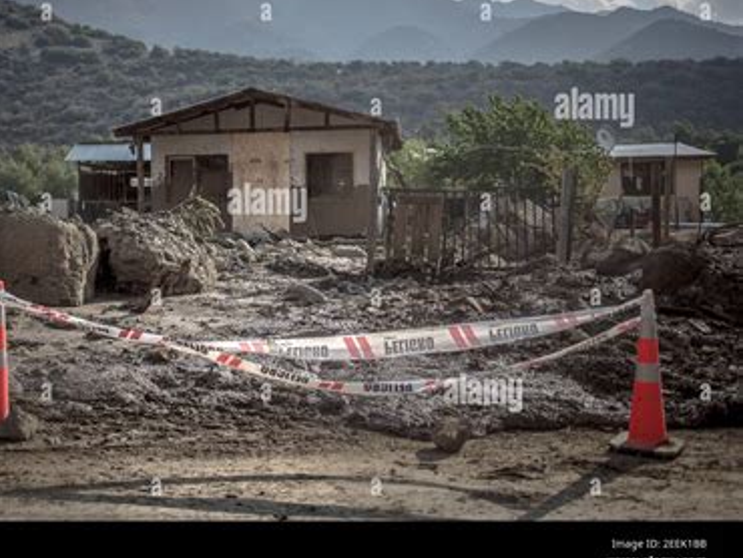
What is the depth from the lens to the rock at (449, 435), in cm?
581.2
